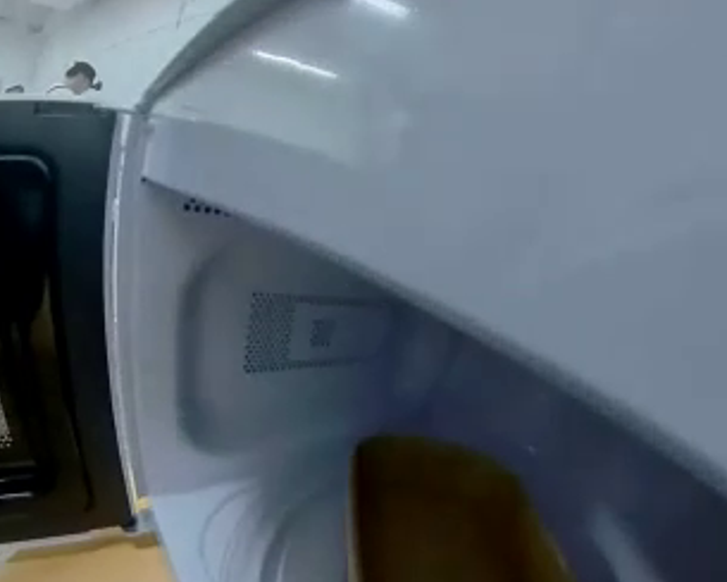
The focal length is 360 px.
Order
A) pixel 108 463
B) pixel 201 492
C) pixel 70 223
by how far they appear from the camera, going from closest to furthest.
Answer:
1. pixel 70 223
2. pixel 108 463
3. pixel 201 492

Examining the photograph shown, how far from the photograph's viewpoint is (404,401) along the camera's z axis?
301 mm

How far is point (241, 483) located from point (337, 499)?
0.208 ft

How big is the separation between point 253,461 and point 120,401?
9.4 centimetres

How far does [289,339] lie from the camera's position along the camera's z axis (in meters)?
0.24

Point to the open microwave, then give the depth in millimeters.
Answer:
[303,325], 242 millimeters

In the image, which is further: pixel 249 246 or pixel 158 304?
pixel 249 246

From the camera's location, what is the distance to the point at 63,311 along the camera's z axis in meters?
0.14

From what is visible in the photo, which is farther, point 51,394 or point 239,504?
point 239,504

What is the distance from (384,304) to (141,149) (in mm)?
191

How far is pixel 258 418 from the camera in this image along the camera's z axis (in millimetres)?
223

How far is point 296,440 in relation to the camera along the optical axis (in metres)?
0.24

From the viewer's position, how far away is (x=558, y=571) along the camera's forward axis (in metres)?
0.13

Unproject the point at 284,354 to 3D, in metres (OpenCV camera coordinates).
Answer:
(-0.053, 0.041, 0.238)

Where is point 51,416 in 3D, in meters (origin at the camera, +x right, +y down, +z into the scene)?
(-0.160, 0.051, 0.145)

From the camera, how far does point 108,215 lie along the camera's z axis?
13.9 centimetres

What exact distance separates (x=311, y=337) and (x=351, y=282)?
0.153 feet

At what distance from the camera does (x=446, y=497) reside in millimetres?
188
